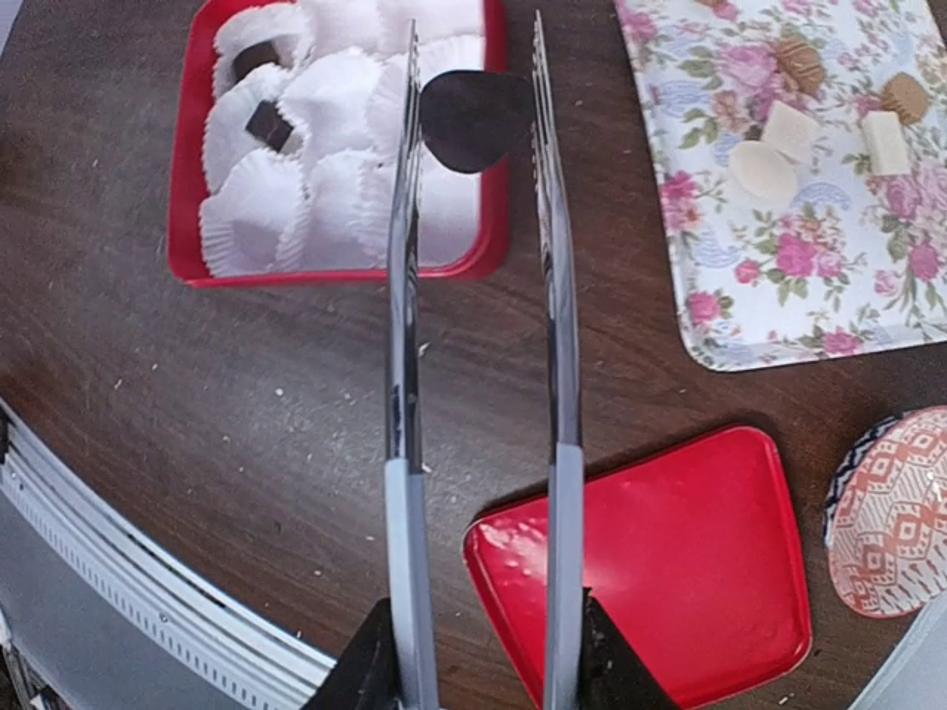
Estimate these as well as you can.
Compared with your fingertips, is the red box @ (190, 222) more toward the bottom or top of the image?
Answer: top
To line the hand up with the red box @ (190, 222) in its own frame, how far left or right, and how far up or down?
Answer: left: 0.174 m, up: 0.054 m
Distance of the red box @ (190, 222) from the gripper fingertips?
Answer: 0.273 m
